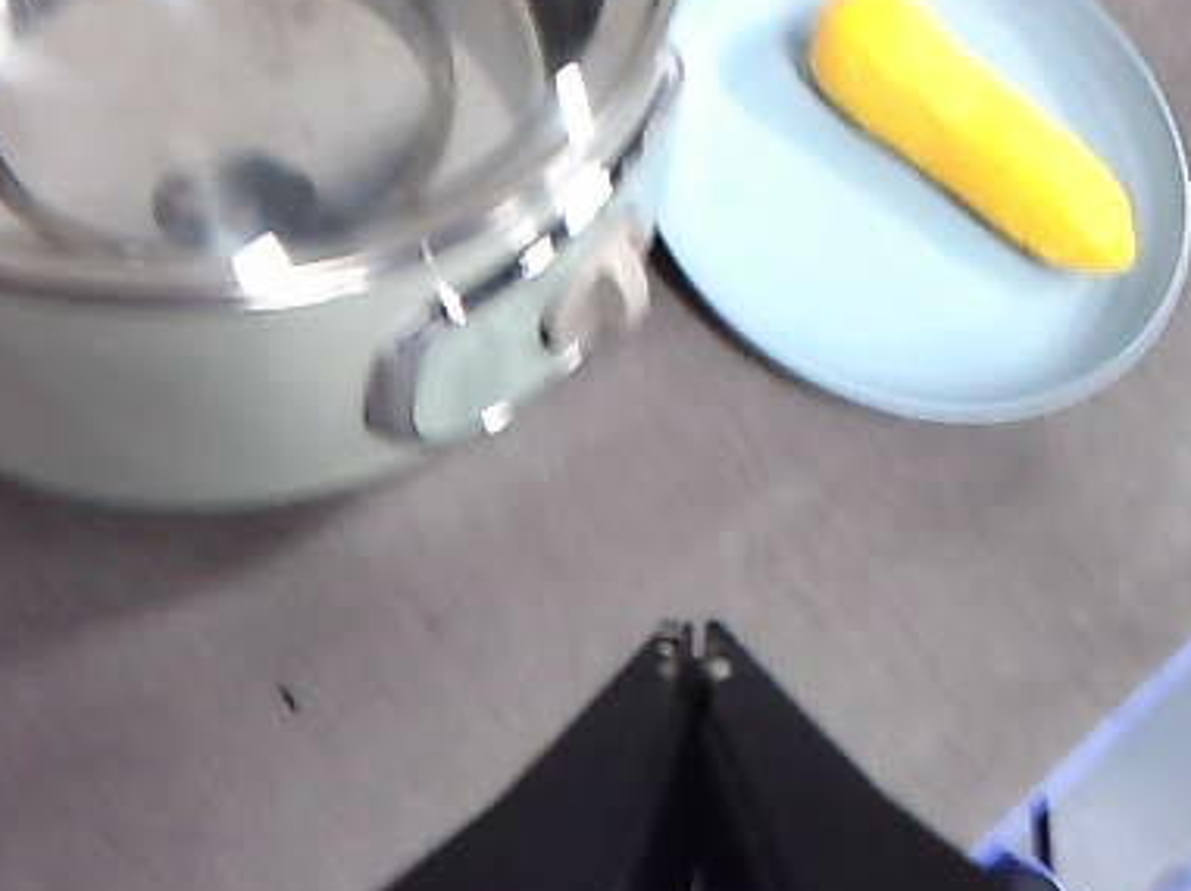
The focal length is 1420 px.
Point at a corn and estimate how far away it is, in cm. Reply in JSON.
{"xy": [967, 120], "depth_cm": 47.0}
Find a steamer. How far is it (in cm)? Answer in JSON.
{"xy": [142, 386], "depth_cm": 31.0}
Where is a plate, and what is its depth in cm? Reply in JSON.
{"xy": [764, 257], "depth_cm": 46.6}
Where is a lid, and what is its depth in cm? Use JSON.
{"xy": [298, 7], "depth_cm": 43.7}
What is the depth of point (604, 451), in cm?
43.4
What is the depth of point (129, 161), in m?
0.412
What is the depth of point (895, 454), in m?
0.454
